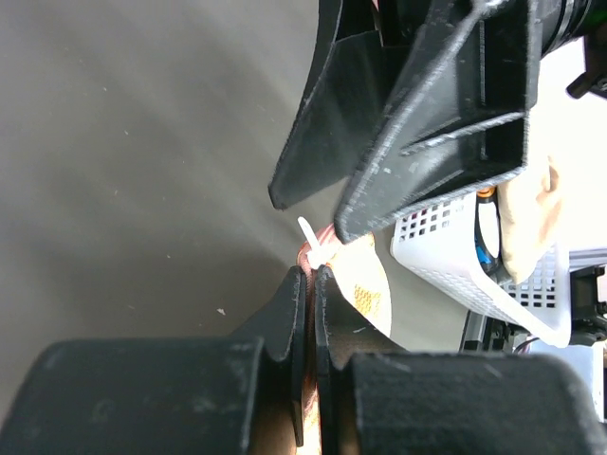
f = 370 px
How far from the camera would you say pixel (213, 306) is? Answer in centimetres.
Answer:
24.9cm
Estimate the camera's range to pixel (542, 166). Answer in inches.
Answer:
18.4in
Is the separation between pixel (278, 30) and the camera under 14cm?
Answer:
no
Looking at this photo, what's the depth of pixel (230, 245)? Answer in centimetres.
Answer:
26.5cm
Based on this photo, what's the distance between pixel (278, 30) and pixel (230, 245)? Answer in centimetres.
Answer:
20.1cm
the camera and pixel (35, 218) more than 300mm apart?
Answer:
no
